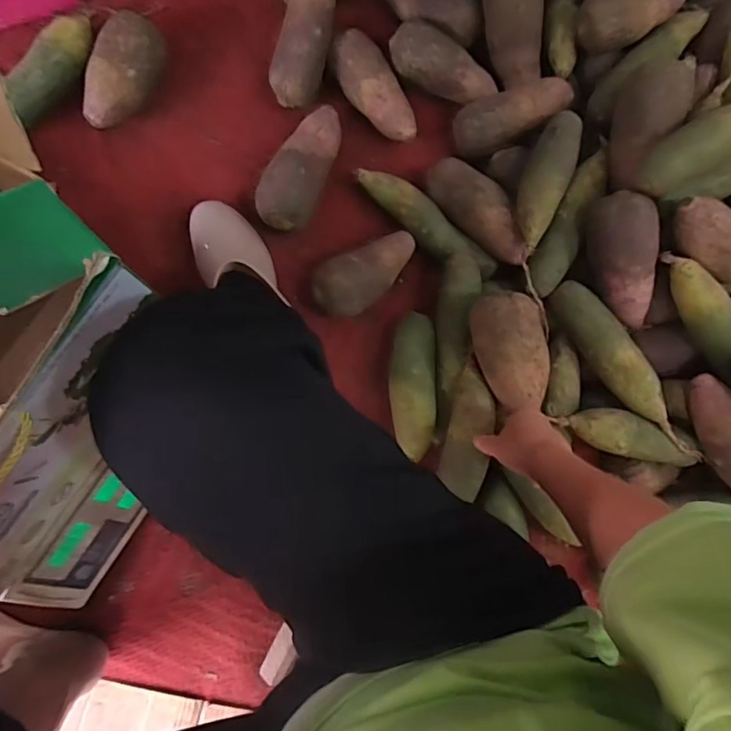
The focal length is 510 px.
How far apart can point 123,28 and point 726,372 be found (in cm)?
83.2

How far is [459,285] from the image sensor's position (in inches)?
25.55

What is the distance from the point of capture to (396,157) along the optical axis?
0.72 meters

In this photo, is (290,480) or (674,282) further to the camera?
(674,282)

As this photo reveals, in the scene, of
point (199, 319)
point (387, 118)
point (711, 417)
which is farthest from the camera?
point (387, 118)

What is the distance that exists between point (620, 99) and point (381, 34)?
34.2 centimetres

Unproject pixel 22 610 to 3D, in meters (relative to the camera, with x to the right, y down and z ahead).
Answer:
(-0.384, 0.275, 0.571)

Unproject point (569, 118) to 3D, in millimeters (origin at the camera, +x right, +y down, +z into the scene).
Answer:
(262, -317, 655)

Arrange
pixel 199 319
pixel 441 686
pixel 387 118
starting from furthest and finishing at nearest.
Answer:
pixel 387 118, pixel 441 686, pixel 199 319

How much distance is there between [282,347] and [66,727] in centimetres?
63.0

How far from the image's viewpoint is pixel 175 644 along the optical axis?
637mm

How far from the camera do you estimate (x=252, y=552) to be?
29.1 centimetres

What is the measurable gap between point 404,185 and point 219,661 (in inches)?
26.25

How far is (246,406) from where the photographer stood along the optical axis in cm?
26.9

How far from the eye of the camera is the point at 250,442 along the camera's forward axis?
274 millimetres

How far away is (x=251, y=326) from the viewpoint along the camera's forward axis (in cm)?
26.9

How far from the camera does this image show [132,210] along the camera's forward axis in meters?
0.68

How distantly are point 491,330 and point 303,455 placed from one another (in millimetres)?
357

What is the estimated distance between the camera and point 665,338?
69.1cm

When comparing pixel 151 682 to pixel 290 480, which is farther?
pixel 151 682

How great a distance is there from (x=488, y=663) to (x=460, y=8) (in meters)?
0.76

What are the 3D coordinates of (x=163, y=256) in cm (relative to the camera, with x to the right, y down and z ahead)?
(-27.2, -14.7, 68.9)
